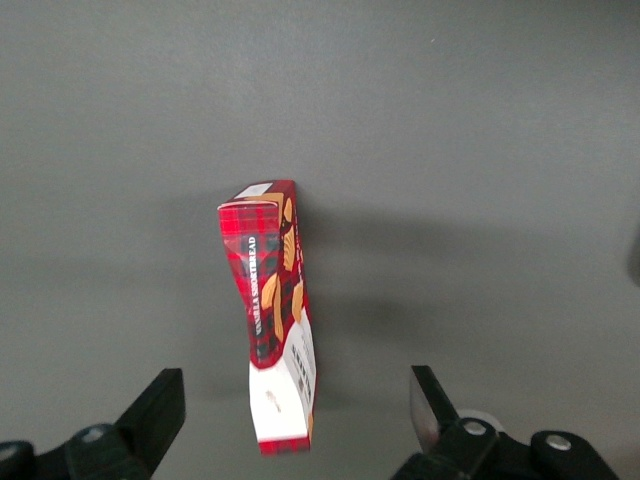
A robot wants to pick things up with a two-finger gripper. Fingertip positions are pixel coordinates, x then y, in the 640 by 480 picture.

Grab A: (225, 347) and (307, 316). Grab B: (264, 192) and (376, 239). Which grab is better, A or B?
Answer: A

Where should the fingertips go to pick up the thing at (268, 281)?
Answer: [[223, 341], [331, 370]]

